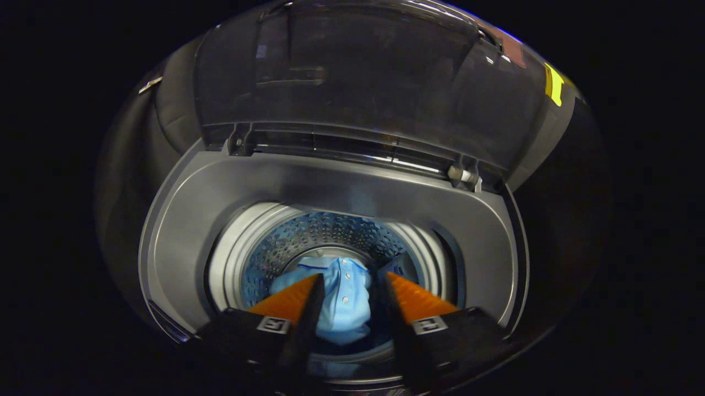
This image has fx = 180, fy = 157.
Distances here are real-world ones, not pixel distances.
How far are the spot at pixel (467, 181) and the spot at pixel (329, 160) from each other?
~13.3cm

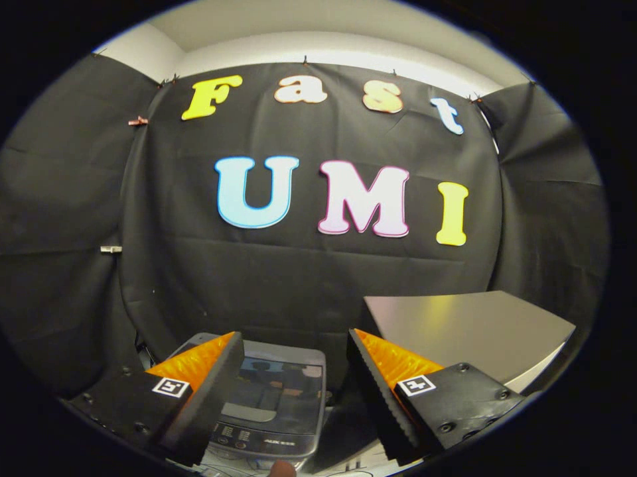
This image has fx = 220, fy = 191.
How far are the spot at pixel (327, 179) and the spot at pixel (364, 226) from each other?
~24.7cm

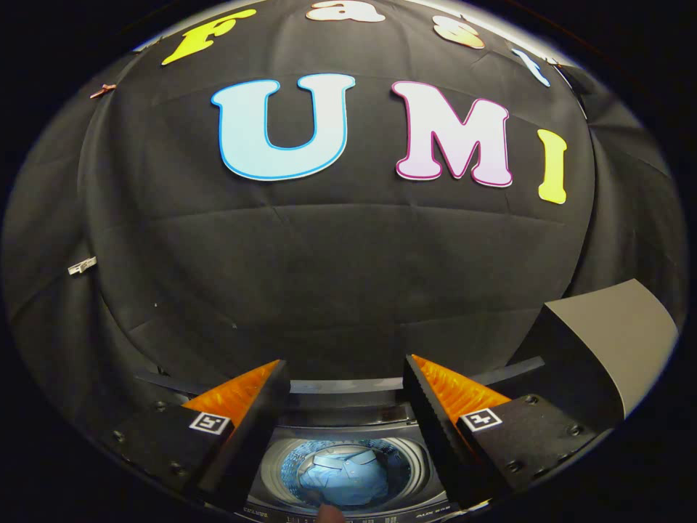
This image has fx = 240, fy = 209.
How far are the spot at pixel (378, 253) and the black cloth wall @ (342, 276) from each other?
~11.0cm

